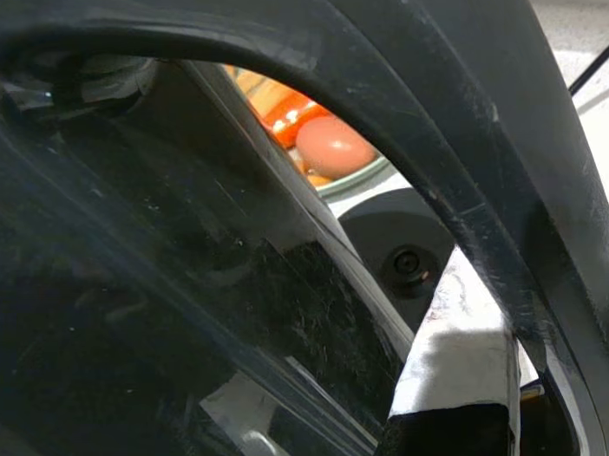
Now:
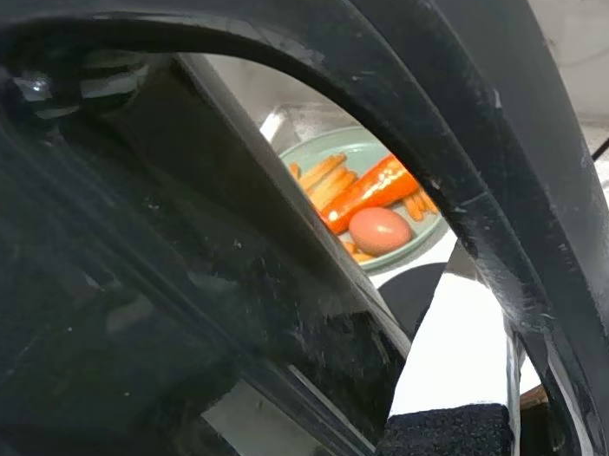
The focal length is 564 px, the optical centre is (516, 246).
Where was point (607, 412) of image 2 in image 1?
on the gripper
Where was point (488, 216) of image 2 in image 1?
on the gripper
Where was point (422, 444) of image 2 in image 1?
on the gripper
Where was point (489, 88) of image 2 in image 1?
on the gripper
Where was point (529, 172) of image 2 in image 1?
on the gripper
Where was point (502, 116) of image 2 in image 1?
on the gripper
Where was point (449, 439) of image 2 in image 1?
on the gripper
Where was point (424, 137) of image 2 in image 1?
on the gripper
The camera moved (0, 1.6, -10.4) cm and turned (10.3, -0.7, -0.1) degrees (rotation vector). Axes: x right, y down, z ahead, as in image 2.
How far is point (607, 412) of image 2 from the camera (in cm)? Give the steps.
Same point in image 1: it moves with the camera, so can't triangulate
Estimated depth ≈ 9.7 cm
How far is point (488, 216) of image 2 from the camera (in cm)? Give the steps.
Same point in image 1: it moves with the camera, so can't triangulate
Estimated depth ≈ 7.2 cm
